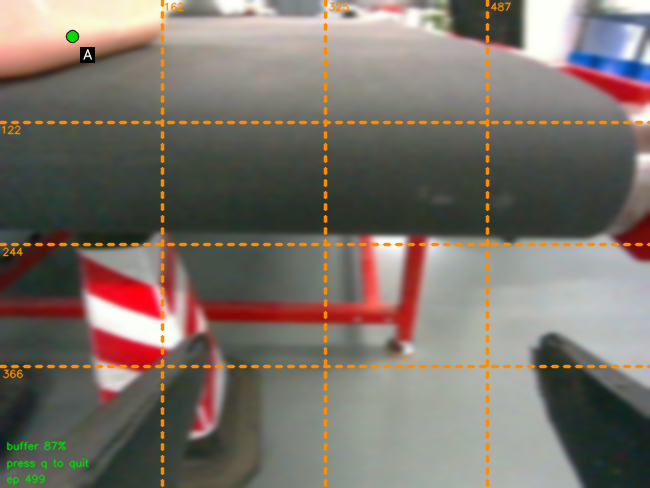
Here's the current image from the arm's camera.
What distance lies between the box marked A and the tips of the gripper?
325 millimetres from the fingertips.
